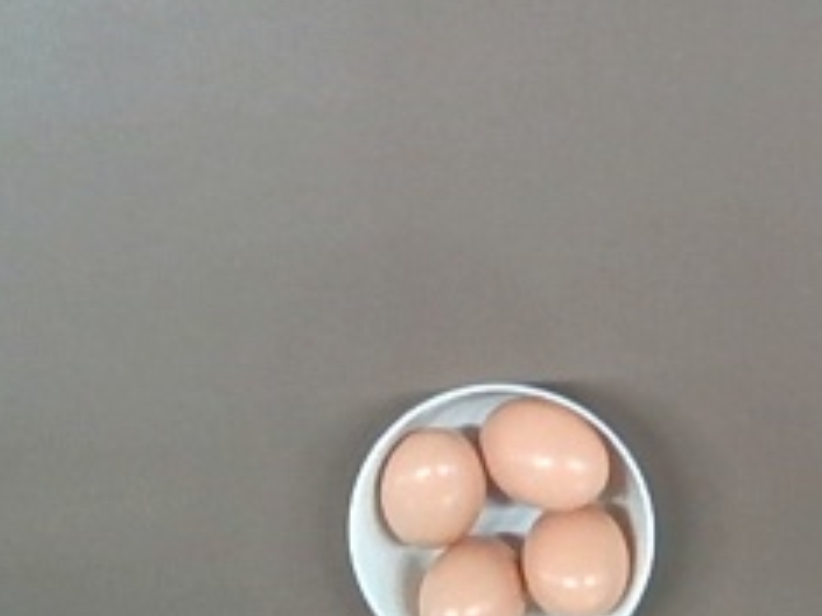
In this image, is the topmost egg narrower than 8.3 centimeters?
=> Yep.
What's the camera's distance to the topmost egg in centimetres?
=> The topmost egg sits about 52.1 centimeters away.
